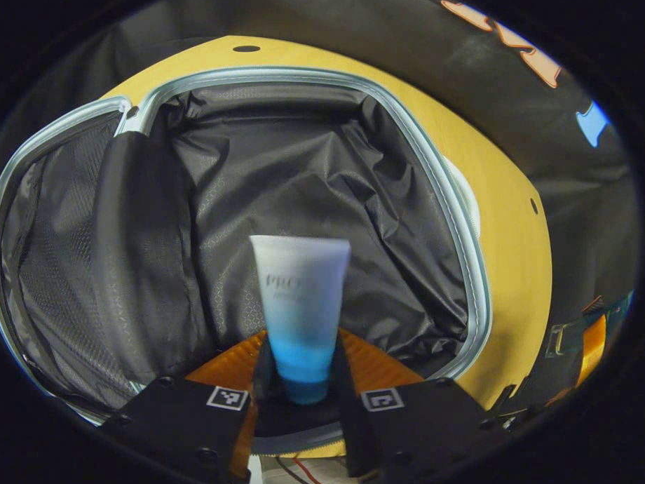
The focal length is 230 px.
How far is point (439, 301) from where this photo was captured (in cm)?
16.7

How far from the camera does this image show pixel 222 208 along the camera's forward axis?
15.9 cm

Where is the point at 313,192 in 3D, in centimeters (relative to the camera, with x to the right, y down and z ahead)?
(-0.8, -4.9, 18.9)

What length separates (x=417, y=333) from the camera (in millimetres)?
184

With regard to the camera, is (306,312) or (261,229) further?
(261,229)

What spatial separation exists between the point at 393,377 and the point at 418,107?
0.470 m

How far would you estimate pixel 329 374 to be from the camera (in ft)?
0.340

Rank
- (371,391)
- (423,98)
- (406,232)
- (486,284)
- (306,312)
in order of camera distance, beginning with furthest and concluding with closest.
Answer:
(423,98), (406,232), (486,284), (306,312), (371,391)

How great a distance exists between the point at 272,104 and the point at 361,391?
0.799ft

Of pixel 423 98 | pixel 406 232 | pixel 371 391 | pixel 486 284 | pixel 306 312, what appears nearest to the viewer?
pixel 371 391

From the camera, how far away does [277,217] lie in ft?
0.571

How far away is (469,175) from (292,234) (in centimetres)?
34.4

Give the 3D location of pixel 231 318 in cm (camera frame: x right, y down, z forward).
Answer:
(-6.7, 6.5, 14.6)

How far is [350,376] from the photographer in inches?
3.23

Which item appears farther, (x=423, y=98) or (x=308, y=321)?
(x=423, y=98)

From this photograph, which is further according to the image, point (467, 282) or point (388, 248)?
point (388, 248)

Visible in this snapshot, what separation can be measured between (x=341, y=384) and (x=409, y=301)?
0.137m

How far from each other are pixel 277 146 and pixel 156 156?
107 millimetres

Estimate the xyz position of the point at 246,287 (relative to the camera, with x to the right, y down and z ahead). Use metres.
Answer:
(-0.056, 0.038, 0.155)

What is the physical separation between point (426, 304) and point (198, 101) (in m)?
0.289

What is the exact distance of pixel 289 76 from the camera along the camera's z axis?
152 millimetres

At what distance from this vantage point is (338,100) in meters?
0.189

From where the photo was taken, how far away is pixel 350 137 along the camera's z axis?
0.721 ft
